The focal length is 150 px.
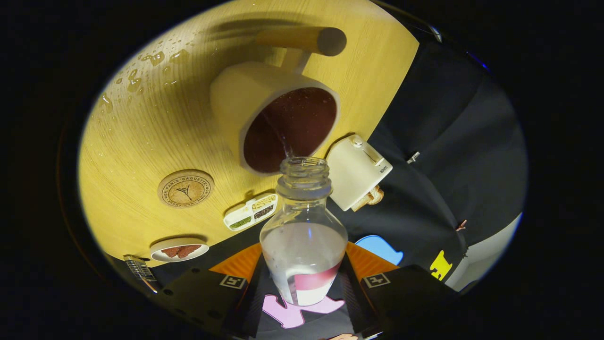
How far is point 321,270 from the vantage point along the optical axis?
0.08 metres

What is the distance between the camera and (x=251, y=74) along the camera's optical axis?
0.07 metres

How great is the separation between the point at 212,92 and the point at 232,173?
15.9 centimetres

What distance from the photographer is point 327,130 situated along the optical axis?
4.55 inches

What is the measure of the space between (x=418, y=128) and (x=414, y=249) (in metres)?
0.86

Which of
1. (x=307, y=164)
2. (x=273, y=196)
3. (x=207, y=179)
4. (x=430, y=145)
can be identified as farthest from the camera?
(x=430, y=145)

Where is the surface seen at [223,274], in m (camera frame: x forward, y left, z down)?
(0.067, 0.051, 0.070)

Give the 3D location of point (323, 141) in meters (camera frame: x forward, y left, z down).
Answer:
(0.122, -0.015, -0.032)

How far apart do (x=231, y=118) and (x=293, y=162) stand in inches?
1.76

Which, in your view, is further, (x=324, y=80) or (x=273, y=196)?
(x=273, y=196)

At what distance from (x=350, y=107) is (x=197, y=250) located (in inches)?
22.72

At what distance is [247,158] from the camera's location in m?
0.09

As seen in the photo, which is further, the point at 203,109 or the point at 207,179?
the point at 207,179

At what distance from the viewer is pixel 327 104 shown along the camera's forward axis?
9.5 centimetres

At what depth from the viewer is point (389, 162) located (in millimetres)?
927

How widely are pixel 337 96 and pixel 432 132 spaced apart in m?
1.07

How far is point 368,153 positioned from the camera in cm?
39.0

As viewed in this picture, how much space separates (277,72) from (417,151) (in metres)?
1.13

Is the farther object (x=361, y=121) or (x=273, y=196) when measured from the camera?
(x=361, y=121)

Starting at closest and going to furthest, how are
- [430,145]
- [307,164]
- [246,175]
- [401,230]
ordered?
[307,164]
[246,175]
[401,230]
[430,145]

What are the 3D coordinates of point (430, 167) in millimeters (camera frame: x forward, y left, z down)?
(822, -875, -70)

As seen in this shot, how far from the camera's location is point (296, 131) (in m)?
0.13

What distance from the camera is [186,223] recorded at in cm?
21.8
